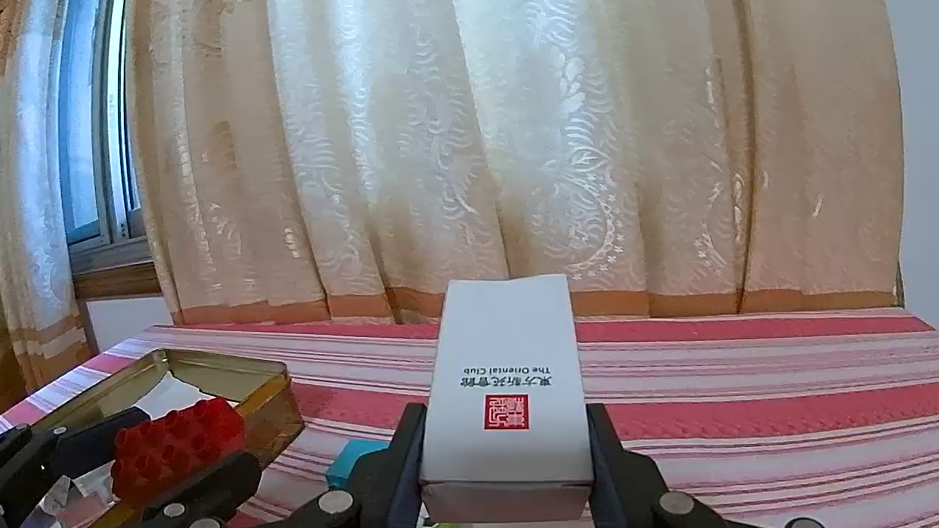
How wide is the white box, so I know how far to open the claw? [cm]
3.9

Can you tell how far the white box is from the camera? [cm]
10.0

